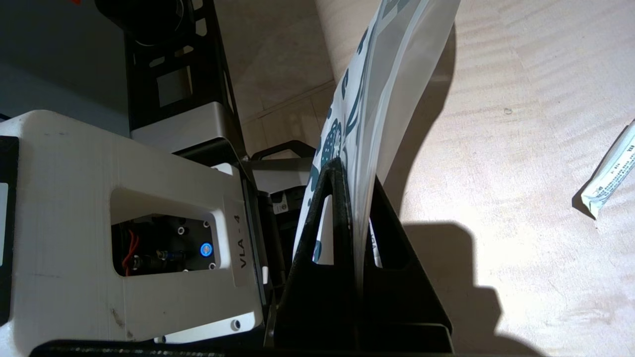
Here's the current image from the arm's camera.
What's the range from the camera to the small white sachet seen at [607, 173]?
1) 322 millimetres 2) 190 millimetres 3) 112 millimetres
2
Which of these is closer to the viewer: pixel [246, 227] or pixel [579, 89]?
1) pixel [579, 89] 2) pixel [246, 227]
1
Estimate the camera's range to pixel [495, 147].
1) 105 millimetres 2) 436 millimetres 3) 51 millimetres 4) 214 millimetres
4
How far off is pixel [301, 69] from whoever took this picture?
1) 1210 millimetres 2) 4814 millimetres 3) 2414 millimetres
1
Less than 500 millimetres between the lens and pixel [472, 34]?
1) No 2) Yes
2
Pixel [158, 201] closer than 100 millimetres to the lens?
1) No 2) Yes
1
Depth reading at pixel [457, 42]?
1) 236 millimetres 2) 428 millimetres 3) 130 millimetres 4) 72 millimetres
1
